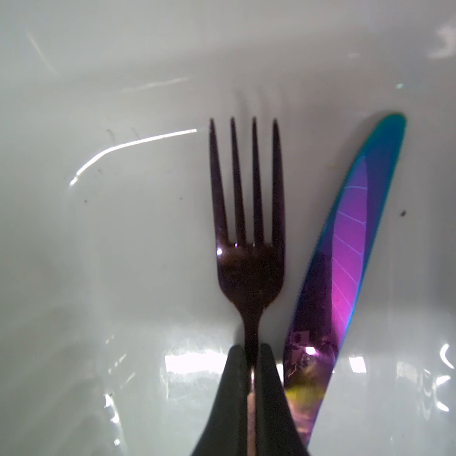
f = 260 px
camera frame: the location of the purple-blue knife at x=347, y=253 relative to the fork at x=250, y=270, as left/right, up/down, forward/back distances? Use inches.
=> Right: 1.2 in, up: 0.2 in, back: 0.2 in.
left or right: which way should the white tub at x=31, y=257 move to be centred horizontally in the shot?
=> Right.
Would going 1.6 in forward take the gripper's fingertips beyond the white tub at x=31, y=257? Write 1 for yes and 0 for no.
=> 1
